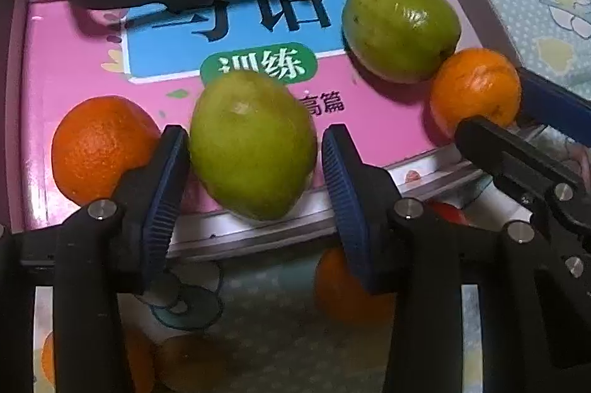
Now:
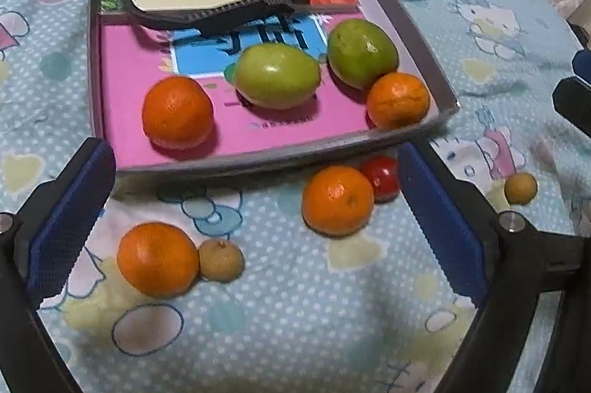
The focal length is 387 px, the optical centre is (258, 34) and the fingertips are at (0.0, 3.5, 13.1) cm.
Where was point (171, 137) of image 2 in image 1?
[93, 193]
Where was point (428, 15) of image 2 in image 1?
out of view
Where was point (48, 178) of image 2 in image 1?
out of view
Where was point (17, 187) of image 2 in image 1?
out of view
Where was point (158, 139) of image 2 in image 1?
[74, 195]
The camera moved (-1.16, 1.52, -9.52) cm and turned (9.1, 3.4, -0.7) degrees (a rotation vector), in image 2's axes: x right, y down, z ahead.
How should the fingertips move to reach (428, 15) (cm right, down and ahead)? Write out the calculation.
Match in image 1: out of view, so can't triangulate
Depth by eye ≈ 33.9 cm
Right of the camera ≈ 16.0 cm
Down from the camera ≈ -1.8 cm
Offset = (right, down, depth) - fingertips = (16.0, -1.8, 33.9) - (0.0, 3.5, 13.1) = (16.0, -5.3, 20.8) cm
Between the fingers? no
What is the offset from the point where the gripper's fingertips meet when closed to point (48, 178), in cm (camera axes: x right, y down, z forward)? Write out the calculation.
Match in image 1: out of view, so can't triangulate
Depth by eye ≈ 17.1 cm
Right of the camera ≈ -11.0 cm
Down from the camera ≈ 7.5 cm
Offset = (right, down, depth) - fingertips = (-11.0, 7.5, 17.1) - (0.0, 3.5, 13.1) = (-11.0, 4.0, 4.0) cm
Between the fingers? no
